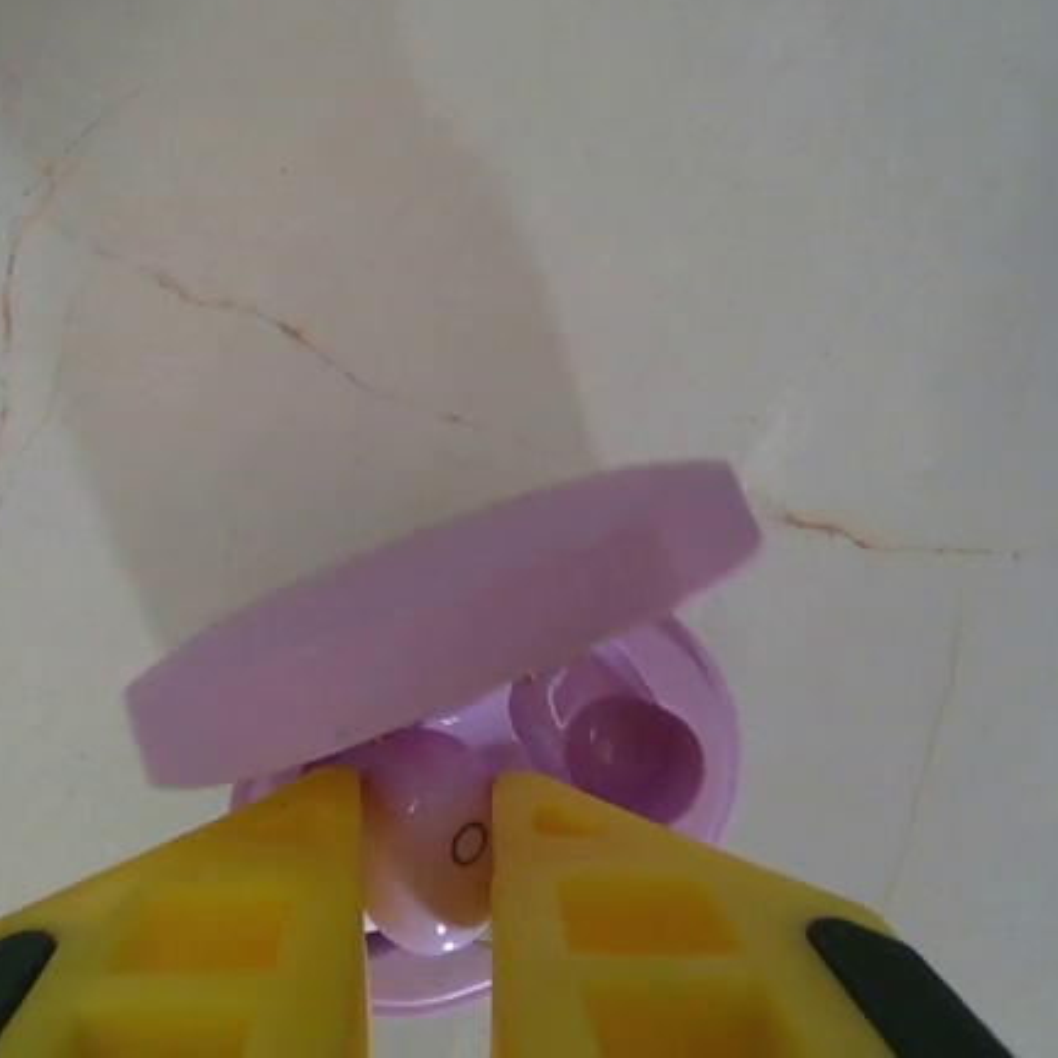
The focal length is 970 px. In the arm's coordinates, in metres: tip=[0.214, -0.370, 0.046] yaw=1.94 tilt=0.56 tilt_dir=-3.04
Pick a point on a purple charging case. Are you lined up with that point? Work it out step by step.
Purple charging case: pixel (515, 628)
Where the gripper would land: (431, 827)
Gap right in the image ≈ 0.002 m
Gap up in the image ≈ 0.022 m
Image right, in the arm's axes = (cos(yaw), sin(yaw)) = (cos(1.94), sin(1.94)) = (-0.361, 0.933)
Image up, in the arm's axes = (-sin(yaw), cos(yaw)) = (-0.933, -0.361)
Move = gap right × image right + gap up × image up = 0.002 × (-0.361, 0.933) + 0.022 × (-0.933, -0.361) = (-0.021, -0.006) m
Goal = tip + move = (0.214, -0.370) + (-0.021, -0.006) = (0.193, -0.376) m
Length of the move = √((-0.021)² + (-0.006)²) = 0.022 m
Lined up (within 0.02 m)? 0.022 ≥ 0.02, so no
